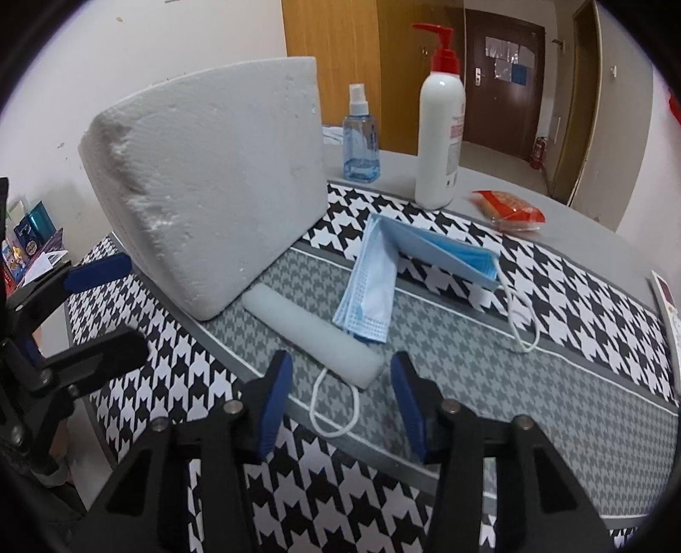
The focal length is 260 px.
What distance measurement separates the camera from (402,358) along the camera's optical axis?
0.364 ft

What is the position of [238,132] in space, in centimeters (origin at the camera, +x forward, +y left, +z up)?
(13.0, 6.3, 9.7)

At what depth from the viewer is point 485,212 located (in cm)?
25.0

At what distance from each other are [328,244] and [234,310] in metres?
0.10

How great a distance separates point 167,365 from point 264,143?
0.560 ft

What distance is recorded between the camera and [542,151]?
213.2cm

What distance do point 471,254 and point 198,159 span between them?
17.4cm

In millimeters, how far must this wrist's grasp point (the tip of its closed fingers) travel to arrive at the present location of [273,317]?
59

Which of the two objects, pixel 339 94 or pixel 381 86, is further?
pixel 339 94

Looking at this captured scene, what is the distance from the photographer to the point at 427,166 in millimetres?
223

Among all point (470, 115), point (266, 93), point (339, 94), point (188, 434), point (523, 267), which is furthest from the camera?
point (470, 115)

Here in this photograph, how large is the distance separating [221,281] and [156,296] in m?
0.10

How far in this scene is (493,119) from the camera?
2411 mm

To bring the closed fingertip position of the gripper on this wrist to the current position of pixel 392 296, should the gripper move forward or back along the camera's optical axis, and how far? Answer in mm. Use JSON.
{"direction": "forward", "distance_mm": 45}

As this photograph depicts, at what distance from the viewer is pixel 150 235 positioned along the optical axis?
112 millimetres

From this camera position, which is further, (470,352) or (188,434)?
(470,352)

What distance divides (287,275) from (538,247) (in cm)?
24.5

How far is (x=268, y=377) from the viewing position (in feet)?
0.31

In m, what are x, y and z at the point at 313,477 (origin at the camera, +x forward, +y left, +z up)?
(0.105, 0.013, -0.094)

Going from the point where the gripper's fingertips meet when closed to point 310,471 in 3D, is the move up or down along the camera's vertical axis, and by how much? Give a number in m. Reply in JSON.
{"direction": "down", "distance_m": 0.055}

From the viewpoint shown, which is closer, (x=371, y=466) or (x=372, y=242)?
(x=371, y=466)

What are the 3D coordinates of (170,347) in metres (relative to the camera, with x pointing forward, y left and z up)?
(0.163, 0.127, -0.043)

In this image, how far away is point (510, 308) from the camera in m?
0.15

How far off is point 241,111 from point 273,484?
211 mm

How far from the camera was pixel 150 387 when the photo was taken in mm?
139

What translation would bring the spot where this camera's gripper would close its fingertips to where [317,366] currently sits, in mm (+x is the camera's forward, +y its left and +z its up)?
(20, 15, -9)

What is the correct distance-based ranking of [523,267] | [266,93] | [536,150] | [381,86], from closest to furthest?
[266,93] < [523,267] < [381,86] < [536,150]
